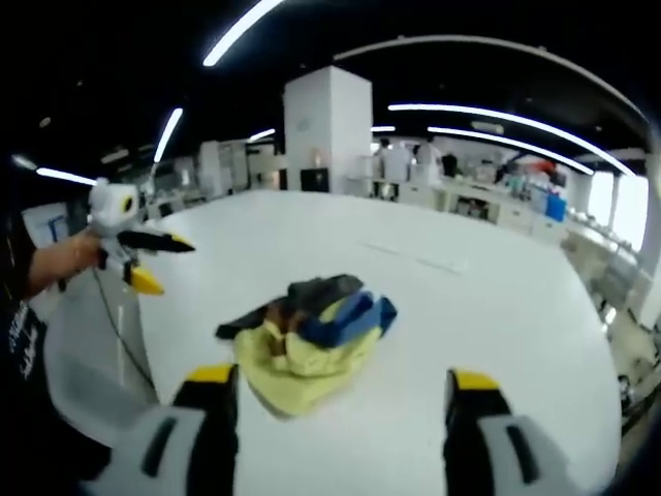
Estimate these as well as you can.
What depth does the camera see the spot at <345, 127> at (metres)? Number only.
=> 2.663
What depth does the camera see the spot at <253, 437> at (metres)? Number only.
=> 0.156
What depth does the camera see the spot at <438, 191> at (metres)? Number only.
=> 2.365
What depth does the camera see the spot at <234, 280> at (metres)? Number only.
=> 0.433
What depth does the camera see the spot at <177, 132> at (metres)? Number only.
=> 3.510
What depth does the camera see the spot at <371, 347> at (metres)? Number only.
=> 0.266
